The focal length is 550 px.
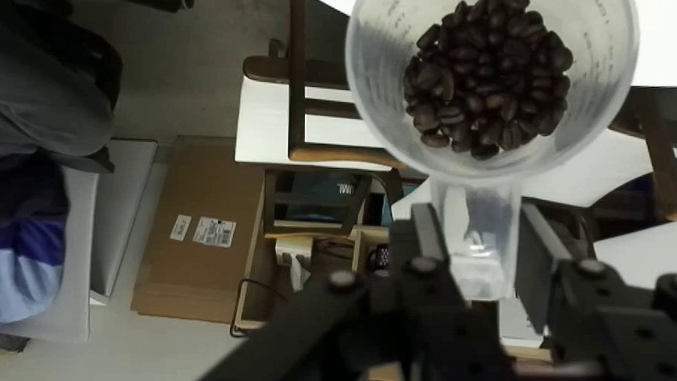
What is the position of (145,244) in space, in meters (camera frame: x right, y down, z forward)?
(-0.729, 0.202, 2.130)

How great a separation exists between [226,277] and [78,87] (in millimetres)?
1094

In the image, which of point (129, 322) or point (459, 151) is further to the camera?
point (129, 322)

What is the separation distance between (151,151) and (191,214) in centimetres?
35.2

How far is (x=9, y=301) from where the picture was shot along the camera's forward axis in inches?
49.74

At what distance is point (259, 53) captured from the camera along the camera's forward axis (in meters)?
1.755

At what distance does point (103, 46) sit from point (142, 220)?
982 mm

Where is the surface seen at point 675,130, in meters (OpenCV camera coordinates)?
(0.855, -0.151, 1.346)

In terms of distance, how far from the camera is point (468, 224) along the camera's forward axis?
0.168 metres

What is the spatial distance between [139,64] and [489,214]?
6.283 ft

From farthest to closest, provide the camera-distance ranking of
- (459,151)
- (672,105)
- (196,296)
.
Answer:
1. (196,296)
2. (672,105)
3. (459,151)

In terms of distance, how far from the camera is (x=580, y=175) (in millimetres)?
1392

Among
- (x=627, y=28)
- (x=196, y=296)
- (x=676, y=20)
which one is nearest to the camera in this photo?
(x=627, y=28)

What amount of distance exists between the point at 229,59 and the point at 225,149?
0.489 meters

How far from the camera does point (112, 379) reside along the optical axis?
2.006 metres

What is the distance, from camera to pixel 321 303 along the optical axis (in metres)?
0.114

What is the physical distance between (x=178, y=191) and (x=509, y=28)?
6.871ft

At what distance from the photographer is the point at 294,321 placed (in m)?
0.108

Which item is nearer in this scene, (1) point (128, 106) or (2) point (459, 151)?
(2) point (459, 151)

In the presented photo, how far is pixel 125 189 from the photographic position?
216.5cm

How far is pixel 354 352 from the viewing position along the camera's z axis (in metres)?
0.120

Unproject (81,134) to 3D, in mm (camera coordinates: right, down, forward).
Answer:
(-445, -97, 979)
